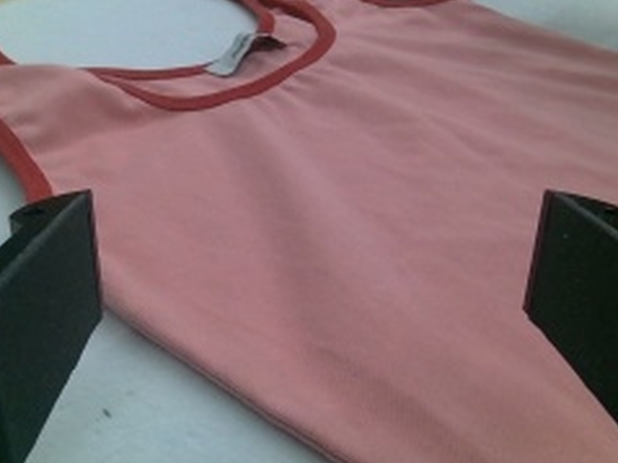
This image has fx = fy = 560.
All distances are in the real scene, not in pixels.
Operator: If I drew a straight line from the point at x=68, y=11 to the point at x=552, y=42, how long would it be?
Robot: 29.9 centimeters.
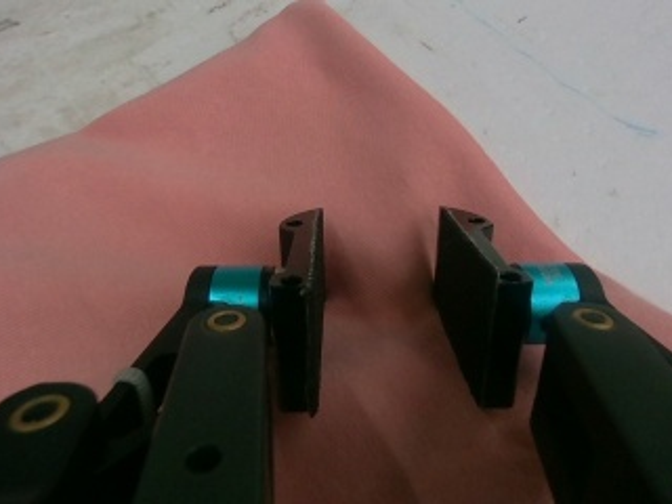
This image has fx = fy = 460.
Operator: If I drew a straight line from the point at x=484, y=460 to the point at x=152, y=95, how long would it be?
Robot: 13.4 centimeters.
